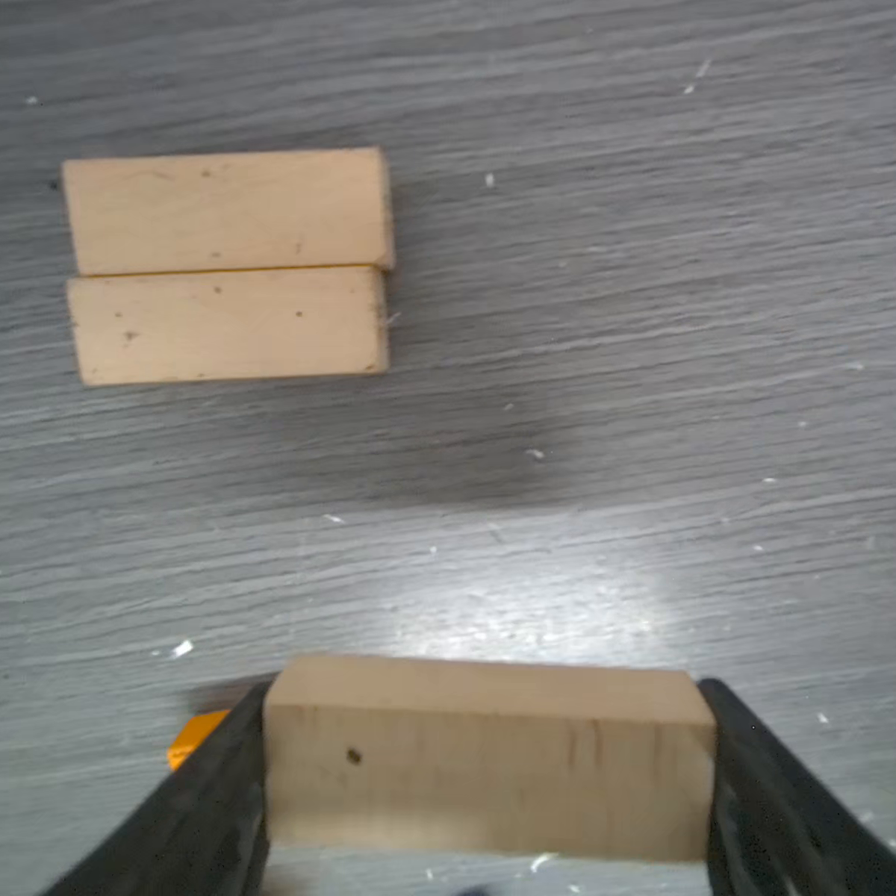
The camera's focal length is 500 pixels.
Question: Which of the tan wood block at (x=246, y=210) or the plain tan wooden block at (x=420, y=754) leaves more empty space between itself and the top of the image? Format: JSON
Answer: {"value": "the plain tan wooden block"}

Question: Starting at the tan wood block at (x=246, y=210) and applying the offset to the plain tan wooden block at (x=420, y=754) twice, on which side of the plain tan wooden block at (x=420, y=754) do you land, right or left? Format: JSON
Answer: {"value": "right"}

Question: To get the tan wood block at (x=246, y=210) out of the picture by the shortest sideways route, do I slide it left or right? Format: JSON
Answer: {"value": "left"}

